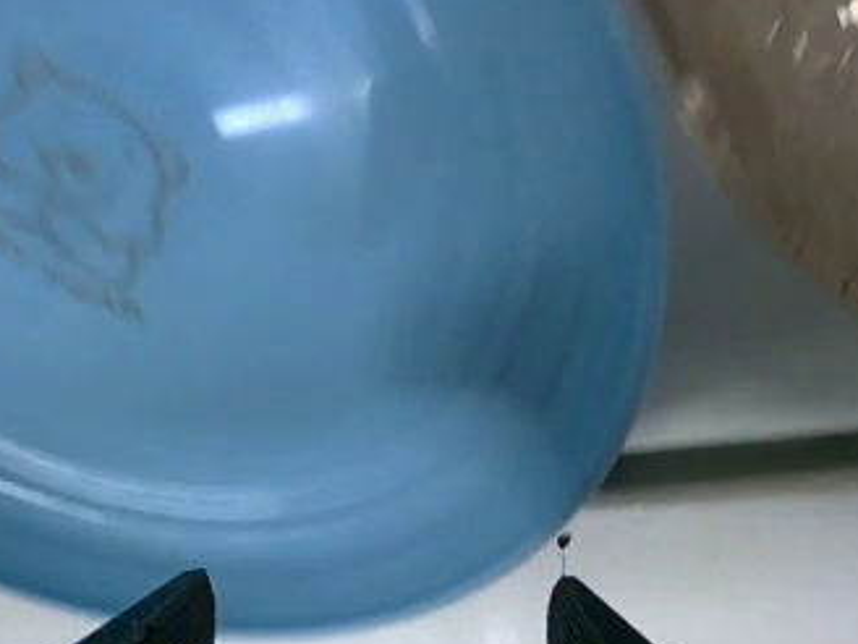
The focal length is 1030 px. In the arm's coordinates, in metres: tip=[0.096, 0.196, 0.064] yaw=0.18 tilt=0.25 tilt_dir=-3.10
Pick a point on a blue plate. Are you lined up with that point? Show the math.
Blue plate: at (124, 215)
Spot straight below the gripper: (456, 370)
Offset right in the image ≈ -0.058 m
Offset up in the image ≈ 0.023 m
Image right, in the arm's axes = (cos(yaw), sin(yaw)) = (cos(0.18), sin(0.18)) = (0.984, 0.179)
Image up, in the arm's axes = (-sin(yaw), cos(yaw)) = (-0.179, 0.984)
Move = offset right * image right + offset up * image up = -0.058 * (0.984, 0.179) + 0.023 * (-0.179, 0.984) = (-0.061, 0.012) m
Target = tip + move = (0.096, 0.196) + (-0.061, 0.012) = (0.035, 0.208) m
Distance to move = sqrt((-0.061)^2 + 0.012^2) = 0.062 m
Lined up (within 0.02 m)? 0.062 >= 0.02, so no
